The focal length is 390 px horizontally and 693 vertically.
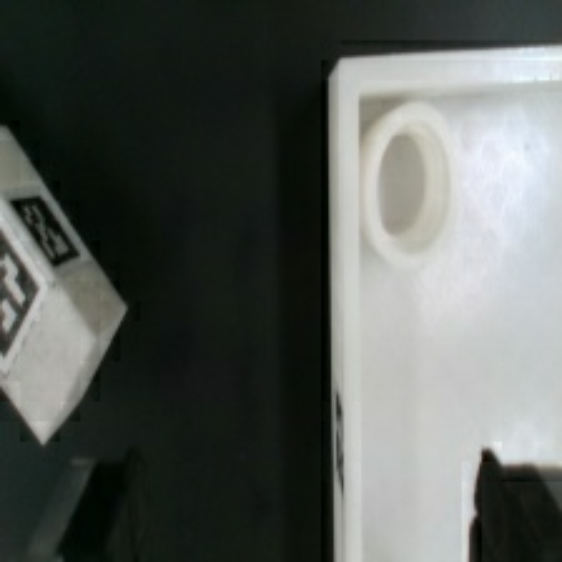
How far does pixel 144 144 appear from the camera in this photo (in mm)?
162

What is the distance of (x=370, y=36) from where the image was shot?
16.0 cm

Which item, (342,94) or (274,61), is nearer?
(342,94)

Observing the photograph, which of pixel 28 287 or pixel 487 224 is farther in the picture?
pixel 487 224

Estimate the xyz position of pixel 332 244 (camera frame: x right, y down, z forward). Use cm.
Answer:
(1.9, -0.7, 16.0)

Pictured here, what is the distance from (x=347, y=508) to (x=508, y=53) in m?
0.104

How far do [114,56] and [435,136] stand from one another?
0.124 m

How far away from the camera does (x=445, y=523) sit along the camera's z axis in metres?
0.178

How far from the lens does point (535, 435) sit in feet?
0.576

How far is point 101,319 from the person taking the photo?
0.149 m

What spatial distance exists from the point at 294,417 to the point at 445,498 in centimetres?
7.0

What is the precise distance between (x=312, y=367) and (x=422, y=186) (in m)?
0.062

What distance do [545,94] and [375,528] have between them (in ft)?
0.413

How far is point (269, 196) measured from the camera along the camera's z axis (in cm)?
16.5

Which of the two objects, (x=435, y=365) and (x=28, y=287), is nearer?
(x=28, y=287)

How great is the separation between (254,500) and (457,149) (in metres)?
0.121

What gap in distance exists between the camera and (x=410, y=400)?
17.3 centimetres

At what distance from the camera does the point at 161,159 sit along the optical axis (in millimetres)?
163

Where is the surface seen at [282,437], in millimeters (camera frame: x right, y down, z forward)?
(-1, 40, 174)

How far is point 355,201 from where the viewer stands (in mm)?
136

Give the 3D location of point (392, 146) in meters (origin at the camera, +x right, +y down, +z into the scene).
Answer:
(0.044, -0.030, 0.162)
